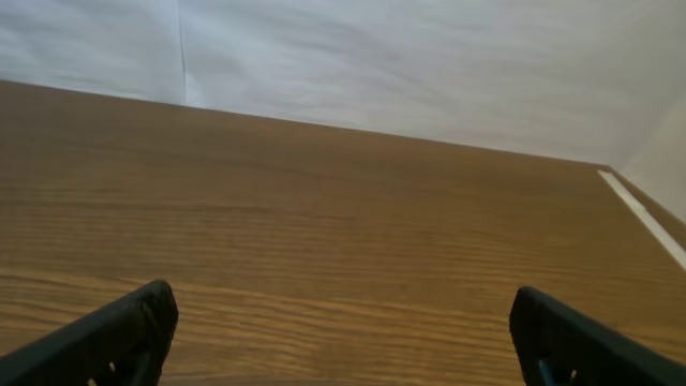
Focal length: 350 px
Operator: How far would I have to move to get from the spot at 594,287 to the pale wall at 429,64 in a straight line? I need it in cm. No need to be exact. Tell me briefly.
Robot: Going straight from the spot at 594,287 to the pale wall at 429,64 covers 39 centimetres.
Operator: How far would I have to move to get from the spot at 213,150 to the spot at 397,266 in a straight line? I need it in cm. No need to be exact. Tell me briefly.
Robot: Going straight from the spot at 213,150 to the spot at 397,266 covers 31 centimetres.
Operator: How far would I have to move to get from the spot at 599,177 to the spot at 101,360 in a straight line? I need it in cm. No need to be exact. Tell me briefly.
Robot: Going straight from the spot at 599,177 to the spot at 101,360 covers 77 centimetres.
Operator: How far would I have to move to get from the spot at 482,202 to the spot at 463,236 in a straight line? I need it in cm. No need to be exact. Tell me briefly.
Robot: Going straight from the spot at 482,202 to the spot at 463,236 covers 10 centimetres.
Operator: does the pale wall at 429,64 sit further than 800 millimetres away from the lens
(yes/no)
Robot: No
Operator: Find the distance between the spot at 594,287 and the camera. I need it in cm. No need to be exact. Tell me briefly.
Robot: The spot at 594,287 has a depth from the camera of 38 centimetres.
